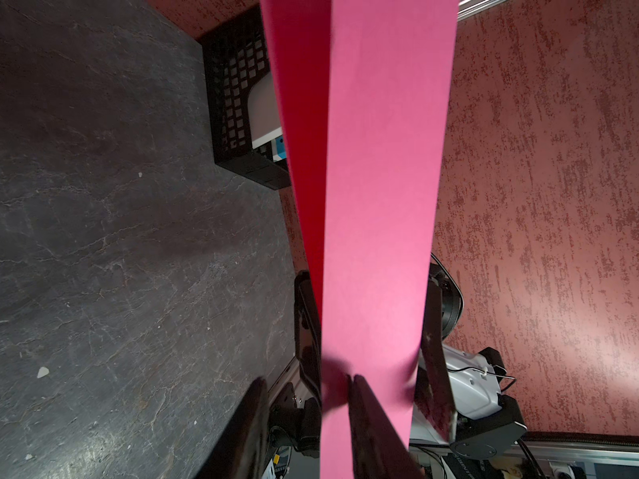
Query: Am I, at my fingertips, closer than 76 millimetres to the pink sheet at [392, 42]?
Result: no
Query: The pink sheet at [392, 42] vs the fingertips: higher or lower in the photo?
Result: higher
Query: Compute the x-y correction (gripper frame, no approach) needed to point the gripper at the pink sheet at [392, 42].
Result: 18 millimetres to the right, 97 millimetres up
